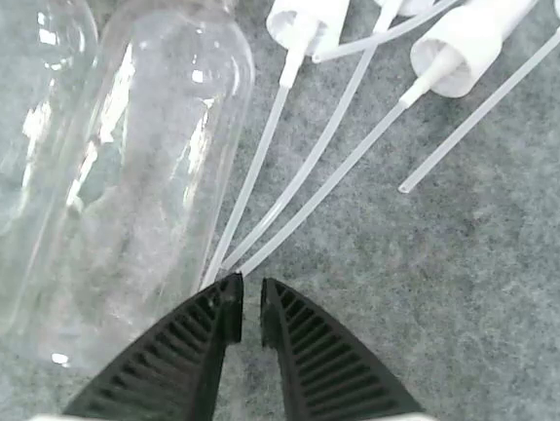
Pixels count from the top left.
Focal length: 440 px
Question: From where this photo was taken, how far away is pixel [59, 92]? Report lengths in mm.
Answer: 139 mm

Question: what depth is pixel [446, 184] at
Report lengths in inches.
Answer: 5.7 in

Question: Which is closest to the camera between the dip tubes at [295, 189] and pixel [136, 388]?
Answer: pixel [136, 388]

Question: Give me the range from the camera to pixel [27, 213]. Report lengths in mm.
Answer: 134 mm

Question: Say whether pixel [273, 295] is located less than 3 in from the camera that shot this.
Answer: no

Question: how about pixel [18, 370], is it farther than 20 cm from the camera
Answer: no

